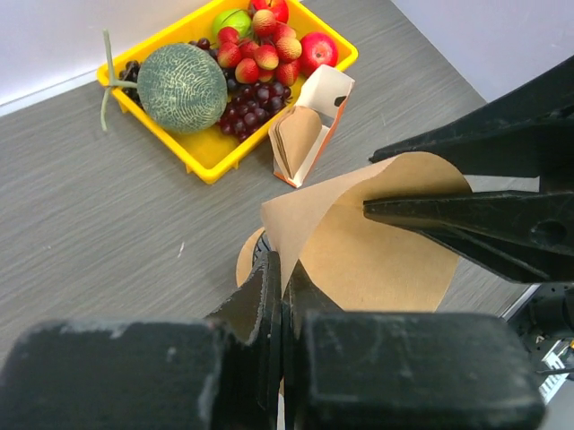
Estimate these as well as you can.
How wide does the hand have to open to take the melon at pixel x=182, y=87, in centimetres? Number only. 11.5
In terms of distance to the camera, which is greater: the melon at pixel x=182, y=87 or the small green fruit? small green fruit
